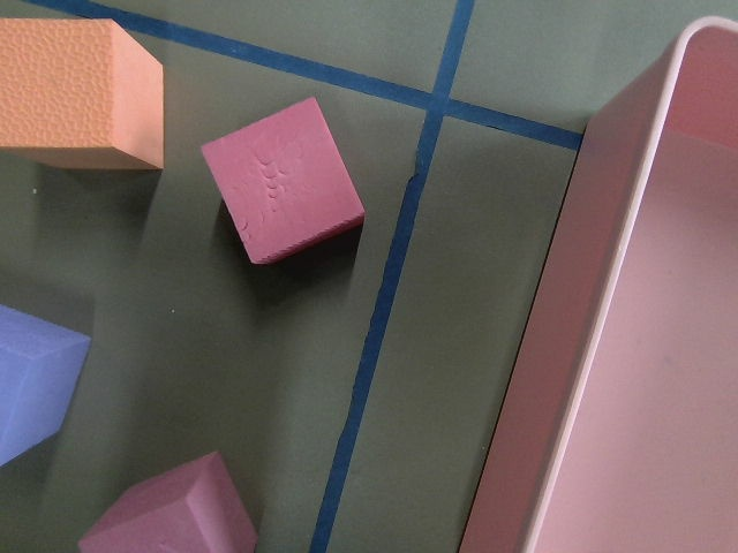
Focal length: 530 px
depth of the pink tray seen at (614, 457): 310 millimetres
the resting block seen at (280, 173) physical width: 56 millimetres
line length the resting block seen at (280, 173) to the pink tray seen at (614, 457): 249 millimetres
